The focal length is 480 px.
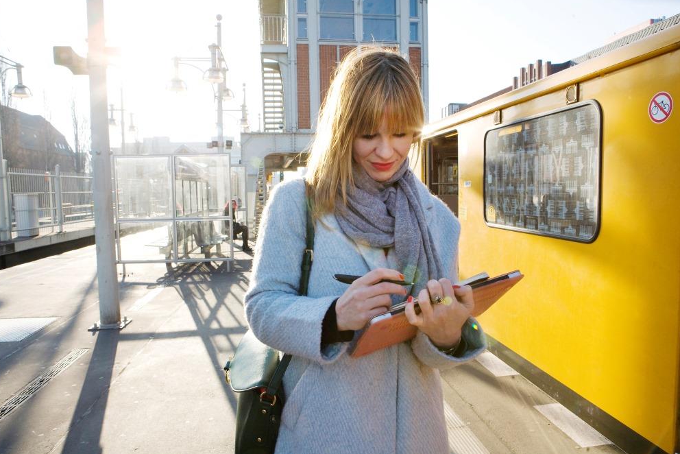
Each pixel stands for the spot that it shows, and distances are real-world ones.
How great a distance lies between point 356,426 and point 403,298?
385mm

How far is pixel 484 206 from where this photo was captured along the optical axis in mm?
4794

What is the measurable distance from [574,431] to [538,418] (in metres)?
0.27

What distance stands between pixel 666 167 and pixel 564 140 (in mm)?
943

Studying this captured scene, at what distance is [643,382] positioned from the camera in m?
2.76

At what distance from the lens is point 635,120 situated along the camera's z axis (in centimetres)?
282

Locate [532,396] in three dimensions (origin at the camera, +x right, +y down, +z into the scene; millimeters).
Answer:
(1543, 1361, 3882)

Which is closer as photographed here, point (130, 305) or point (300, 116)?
point (130, 305)

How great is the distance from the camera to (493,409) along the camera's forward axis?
12.3 ft

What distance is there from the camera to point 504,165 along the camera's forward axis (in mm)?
4376

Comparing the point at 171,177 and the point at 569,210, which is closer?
the point at 569,210

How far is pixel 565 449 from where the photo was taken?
10.2ft

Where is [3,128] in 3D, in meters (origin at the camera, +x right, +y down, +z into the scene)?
(-17.06, -4.98, 24.51)

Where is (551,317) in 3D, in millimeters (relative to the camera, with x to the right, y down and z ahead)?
(1609, 691, 3679)

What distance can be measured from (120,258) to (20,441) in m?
7.28

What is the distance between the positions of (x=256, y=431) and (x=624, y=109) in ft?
9.14

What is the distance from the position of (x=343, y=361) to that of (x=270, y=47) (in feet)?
64.5

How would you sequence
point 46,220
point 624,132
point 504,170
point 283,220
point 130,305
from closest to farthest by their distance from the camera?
point 283,220, point 624,132, point 504,170, point 130,305, point 46,220

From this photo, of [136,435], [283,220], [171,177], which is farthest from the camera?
[171,177]

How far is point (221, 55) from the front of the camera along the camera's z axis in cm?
1520

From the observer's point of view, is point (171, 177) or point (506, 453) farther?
point (171, 177)

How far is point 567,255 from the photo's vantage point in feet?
11.5

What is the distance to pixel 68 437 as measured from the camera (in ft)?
11.2
